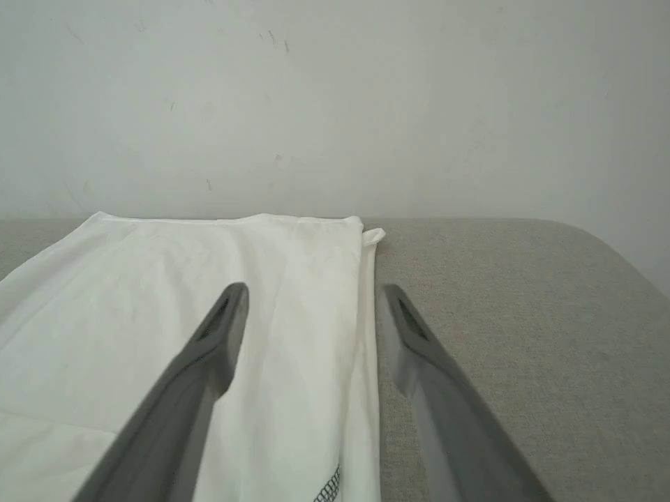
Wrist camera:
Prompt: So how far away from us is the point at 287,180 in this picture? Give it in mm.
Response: 563

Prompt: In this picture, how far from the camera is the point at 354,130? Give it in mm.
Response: 513

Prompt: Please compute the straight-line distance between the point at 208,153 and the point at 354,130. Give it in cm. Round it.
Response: 23

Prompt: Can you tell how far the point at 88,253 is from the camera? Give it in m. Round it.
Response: 0.37

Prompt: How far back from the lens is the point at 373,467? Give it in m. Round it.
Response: 0.19

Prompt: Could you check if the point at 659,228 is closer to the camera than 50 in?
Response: Yes

